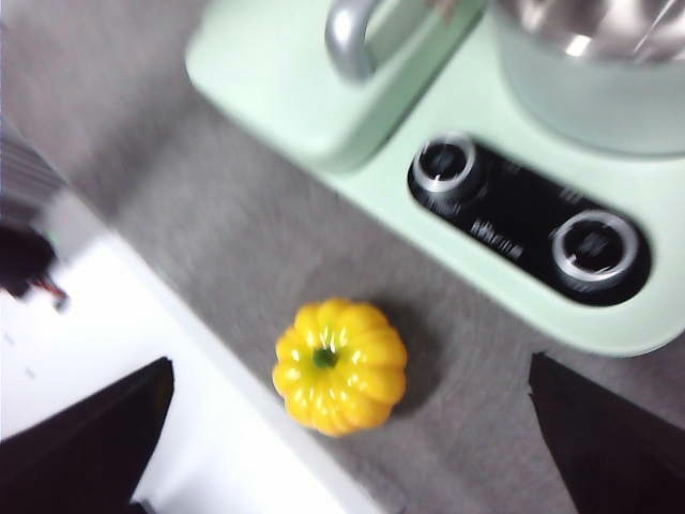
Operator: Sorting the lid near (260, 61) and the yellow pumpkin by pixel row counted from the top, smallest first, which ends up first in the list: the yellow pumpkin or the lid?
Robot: The lid.
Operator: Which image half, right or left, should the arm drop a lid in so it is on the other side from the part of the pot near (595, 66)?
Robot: Left.
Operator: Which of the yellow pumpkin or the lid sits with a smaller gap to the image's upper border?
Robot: The lid.
